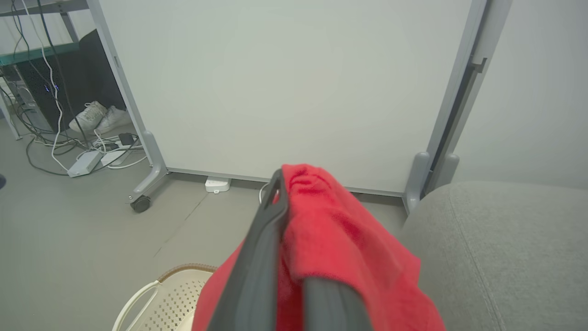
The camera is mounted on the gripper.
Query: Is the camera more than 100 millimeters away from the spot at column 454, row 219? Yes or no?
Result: yes
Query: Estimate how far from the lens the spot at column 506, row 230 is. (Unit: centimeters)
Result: 27.9 centimeters
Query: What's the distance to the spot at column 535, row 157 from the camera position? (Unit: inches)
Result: 23.2 inches
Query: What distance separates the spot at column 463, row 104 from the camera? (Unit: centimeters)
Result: 56.1 centimeters
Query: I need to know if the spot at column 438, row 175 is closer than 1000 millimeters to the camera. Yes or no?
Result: yes
